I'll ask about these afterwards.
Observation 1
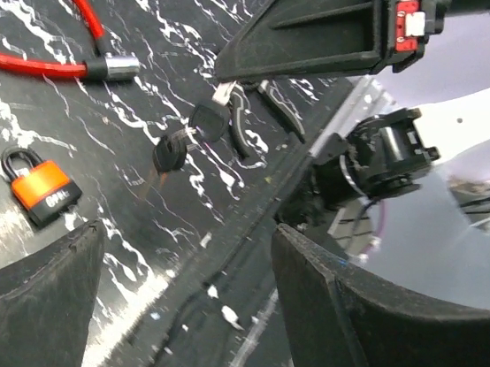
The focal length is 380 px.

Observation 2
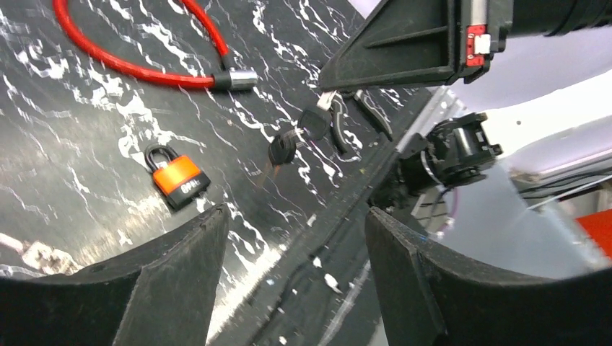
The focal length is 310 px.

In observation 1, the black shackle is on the left.
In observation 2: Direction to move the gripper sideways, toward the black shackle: left.
